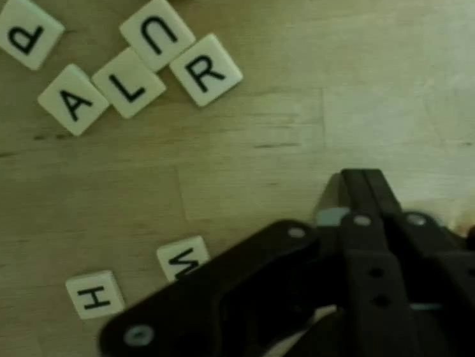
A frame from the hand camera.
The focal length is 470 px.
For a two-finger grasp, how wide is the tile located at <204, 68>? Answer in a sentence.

The tile located at <204, 68> has a width of 19 millimeters.

